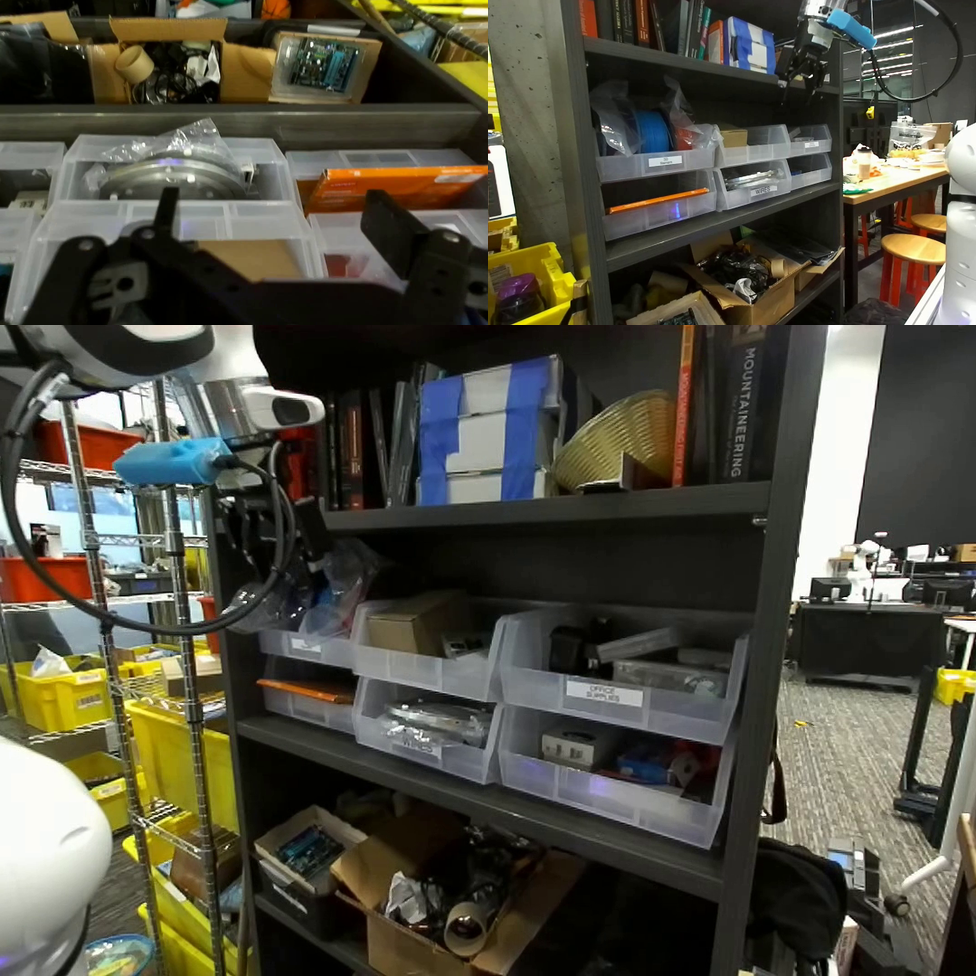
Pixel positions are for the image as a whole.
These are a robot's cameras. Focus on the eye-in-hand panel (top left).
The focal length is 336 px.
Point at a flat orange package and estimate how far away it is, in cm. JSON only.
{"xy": [417, 181], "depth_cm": 45.0}
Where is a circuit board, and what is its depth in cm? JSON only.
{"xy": [325, 63], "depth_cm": 69.8}
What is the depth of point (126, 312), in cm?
42.8
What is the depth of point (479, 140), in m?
0.485
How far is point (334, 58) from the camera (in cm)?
69.2
